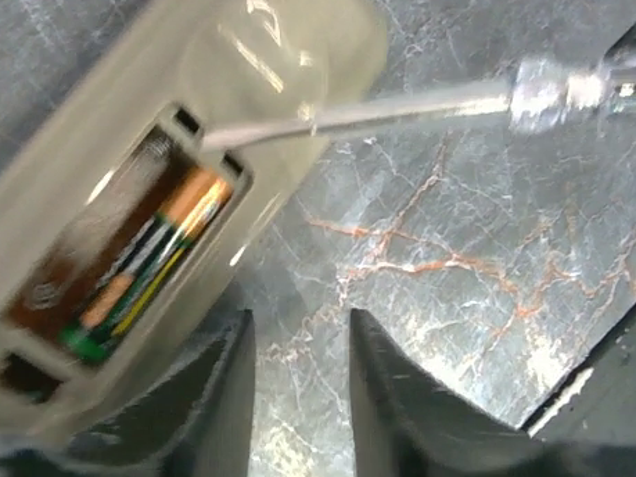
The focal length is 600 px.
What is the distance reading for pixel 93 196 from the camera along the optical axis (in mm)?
121

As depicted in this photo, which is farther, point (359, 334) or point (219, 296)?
point (219, 296)

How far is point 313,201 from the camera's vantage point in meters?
0.160

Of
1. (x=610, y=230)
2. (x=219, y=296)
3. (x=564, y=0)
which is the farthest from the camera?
(x=610, y=230)

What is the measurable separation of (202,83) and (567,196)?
5.88 inches

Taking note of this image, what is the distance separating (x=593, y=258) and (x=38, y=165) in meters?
0.202

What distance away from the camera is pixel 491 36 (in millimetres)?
188

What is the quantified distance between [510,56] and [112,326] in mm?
147

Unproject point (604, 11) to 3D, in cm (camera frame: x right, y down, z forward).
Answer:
(10.3, -8.2, 21.8)

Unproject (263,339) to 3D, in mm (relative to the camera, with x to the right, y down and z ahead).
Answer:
(-14, 26, 157)

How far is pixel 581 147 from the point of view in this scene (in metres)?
0.221

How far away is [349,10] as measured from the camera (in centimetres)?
15.0

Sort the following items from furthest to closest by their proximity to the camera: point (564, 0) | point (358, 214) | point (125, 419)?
1. point (564, 0)
2. point (358, 214)
3. point (125, 419)

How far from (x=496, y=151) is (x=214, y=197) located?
0.346ft

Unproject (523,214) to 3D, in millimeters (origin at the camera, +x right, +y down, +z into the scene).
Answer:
(71, -8, 208)

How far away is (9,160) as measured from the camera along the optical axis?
0.119 metres

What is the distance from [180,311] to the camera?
137mm

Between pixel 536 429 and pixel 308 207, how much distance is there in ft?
0.456

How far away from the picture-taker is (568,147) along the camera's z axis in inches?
8.56

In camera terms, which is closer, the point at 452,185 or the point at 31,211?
the point at 31,211

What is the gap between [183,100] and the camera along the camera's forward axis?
0.415 feet

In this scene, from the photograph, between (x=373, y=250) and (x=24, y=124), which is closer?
(x=24, y=124)

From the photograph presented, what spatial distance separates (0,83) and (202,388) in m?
0.073
